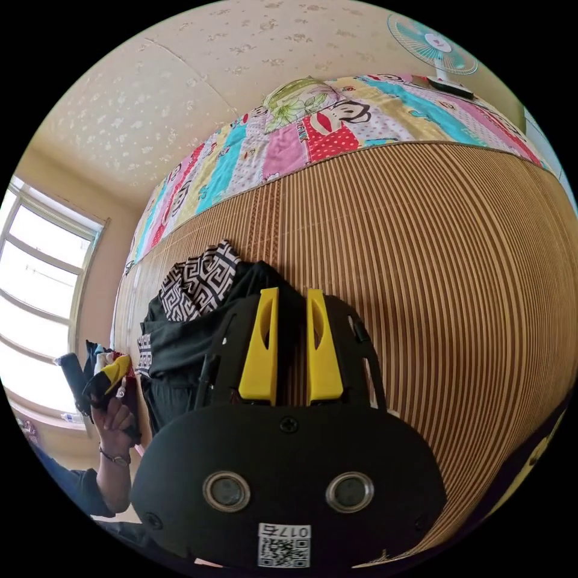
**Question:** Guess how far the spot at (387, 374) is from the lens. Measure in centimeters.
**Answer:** 13.4 cm

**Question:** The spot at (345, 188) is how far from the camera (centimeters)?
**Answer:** 19.8 cm

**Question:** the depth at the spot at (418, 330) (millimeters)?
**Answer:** 129 mm

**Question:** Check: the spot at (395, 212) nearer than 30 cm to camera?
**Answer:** yes

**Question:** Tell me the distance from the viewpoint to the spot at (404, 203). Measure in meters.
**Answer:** 0.157 m

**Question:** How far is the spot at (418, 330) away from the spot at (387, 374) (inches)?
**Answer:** 2.0 in

